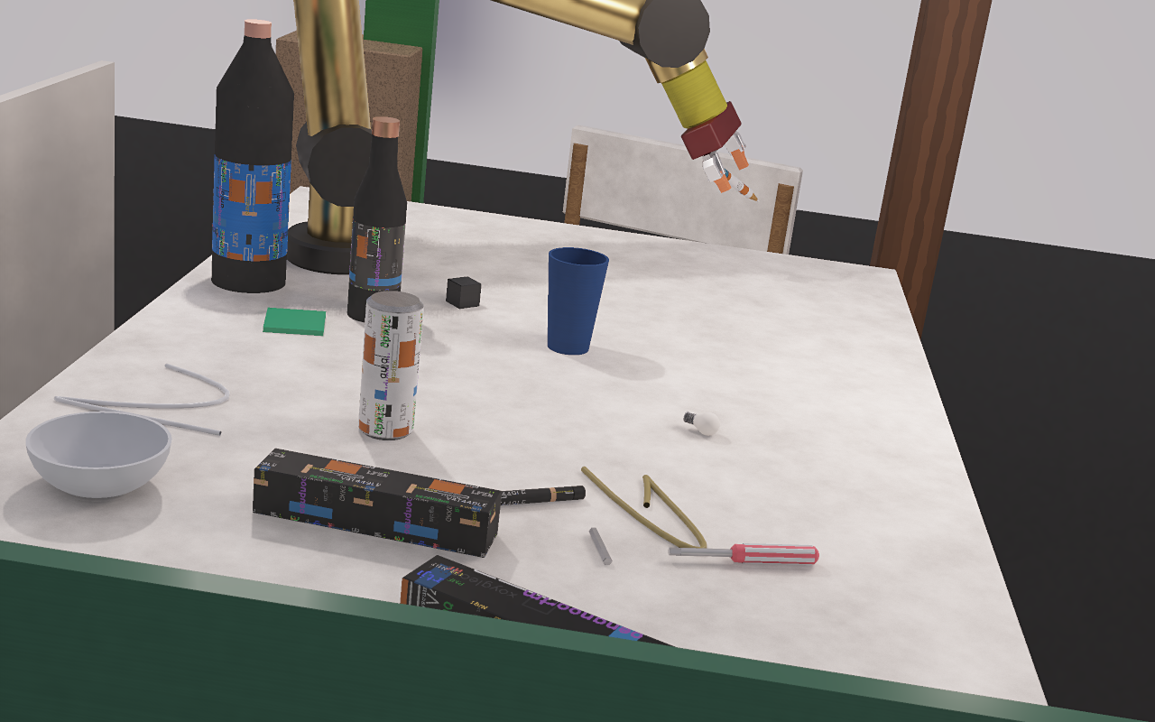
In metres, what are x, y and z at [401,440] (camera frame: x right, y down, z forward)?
(-0.166, 0.076, 1.366)

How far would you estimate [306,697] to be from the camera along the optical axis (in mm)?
831

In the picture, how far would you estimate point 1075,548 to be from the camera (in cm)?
315.7

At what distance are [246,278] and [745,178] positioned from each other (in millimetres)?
1064

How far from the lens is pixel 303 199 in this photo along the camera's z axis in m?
2.120

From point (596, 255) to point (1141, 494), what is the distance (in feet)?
7.605

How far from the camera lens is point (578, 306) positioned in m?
1.610

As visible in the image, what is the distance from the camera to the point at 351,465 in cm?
120.8

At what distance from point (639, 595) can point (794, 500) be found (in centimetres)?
25.7

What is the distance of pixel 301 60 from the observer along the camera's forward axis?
1.757 meters

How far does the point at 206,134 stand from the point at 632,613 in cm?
509.4

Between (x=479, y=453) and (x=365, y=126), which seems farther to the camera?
(x=365, y=126)

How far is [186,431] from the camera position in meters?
1.330

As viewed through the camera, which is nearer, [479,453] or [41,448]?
[41,448]

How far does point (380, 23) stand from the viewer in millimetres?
4139

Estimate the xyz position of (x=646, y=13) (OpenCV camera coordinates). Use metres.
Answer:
(0.090, -0.452, 1.873)

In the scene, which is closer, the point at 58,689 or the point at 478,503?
the point at 58,689

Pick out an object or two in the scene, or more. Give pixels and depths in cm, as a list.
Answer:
- bowl [98,449]: 124.5 cm
